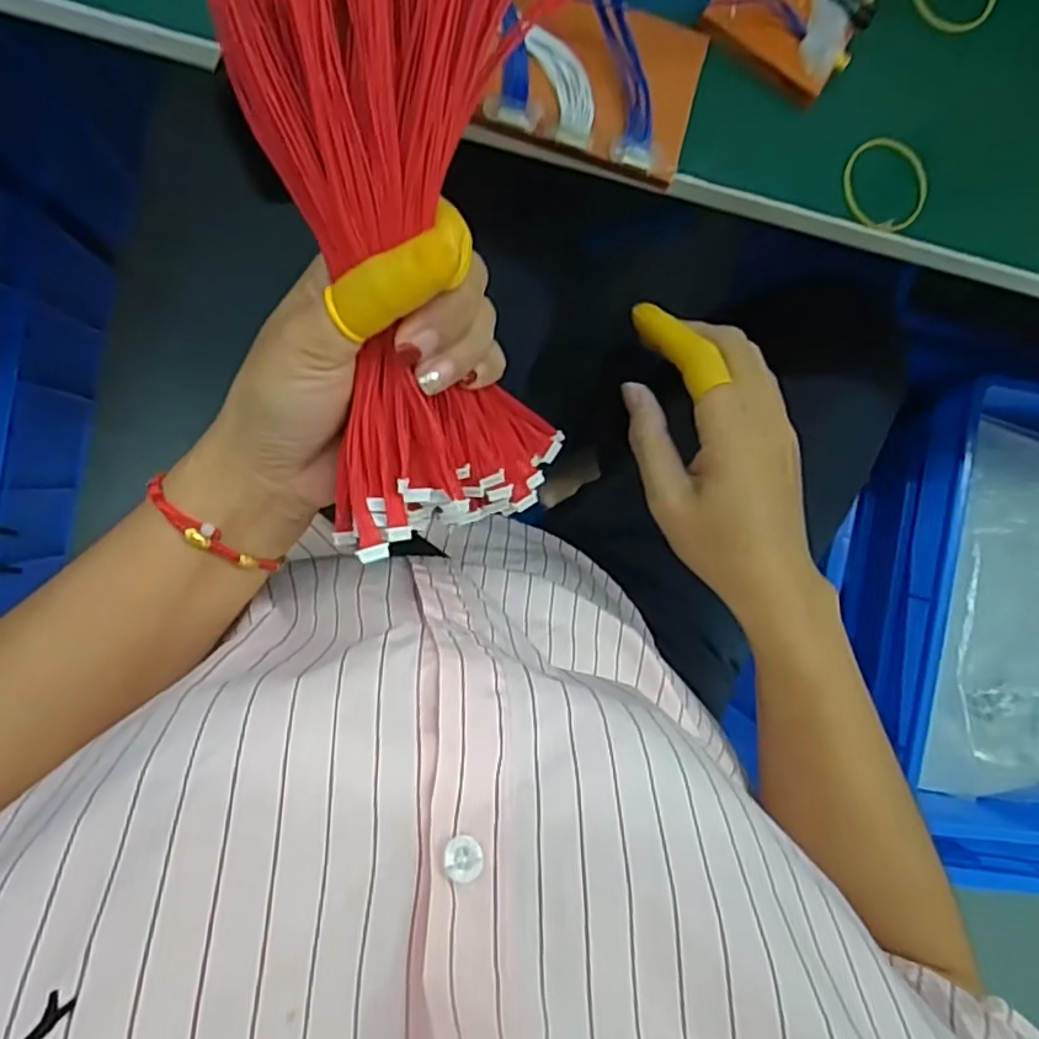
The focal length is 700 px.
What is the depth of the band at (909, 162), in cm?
37.2
